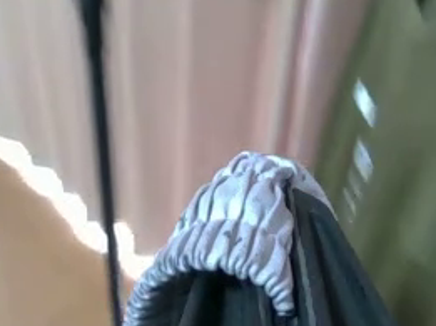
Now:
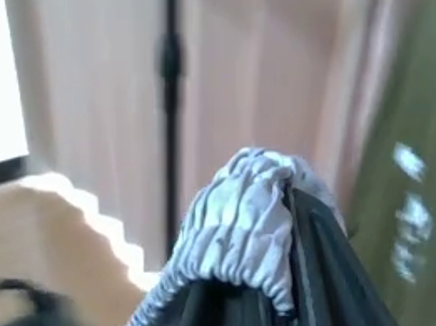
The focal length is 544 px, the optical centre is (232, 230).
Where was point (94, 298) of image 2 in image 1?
[37, 261]
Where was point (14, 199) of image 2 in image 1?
out of view
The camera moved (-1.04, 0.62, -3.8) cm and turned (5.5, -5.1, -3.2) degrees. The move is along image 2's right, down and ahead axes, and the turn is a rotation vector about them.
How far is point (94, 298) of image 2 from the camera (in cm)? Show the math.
In image 1: (37, 261)
Lens distortion: small
Without the rotation = (37, 261) rotated by (-5.5, 5.1, 3.2) degrees = (86, 303)
Parallax in x = 86 - 94 = -8 px, too small to triangulate
Depth by eye ≈ 136.9 cm
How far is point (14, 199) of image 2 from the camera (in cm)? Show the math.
In image 1: out of view, so can't triangulate
Depth by eye ≈ 172.0 cm
